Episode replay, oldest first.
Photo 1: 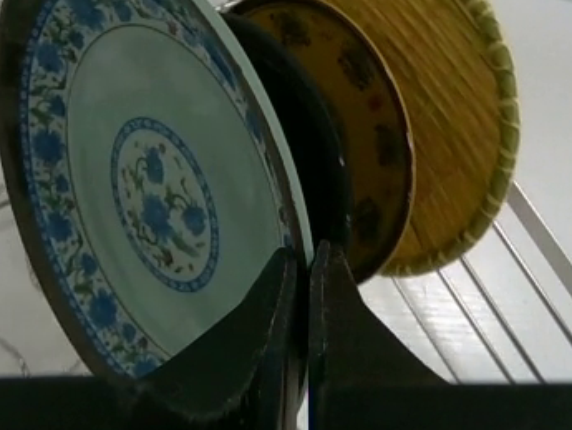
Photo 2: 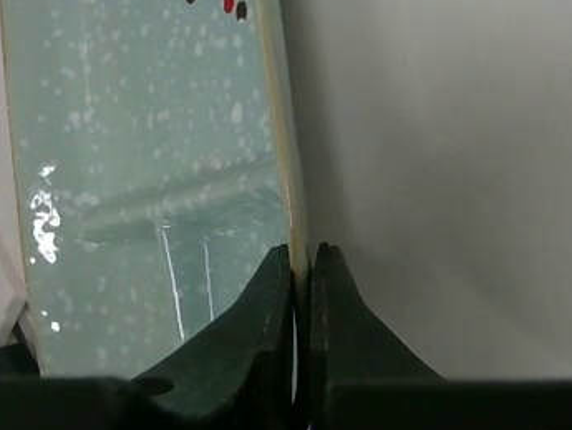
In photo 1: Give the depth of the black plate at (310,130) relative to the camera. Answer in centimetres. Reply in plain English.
Looks like 25.7 cm.

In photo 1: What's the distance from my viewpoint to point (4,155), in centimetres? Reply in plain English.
It's roughly 22.7 cm from the lens.

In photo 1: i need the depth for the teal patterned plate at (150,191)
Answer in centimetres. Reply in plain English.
Its depth is about 19.7 cm.

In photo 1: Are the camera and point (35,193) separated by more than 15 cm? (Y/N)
Y

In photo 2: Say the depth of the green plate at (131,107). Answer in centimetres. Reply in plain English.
I'd estimate 20.1 cm.

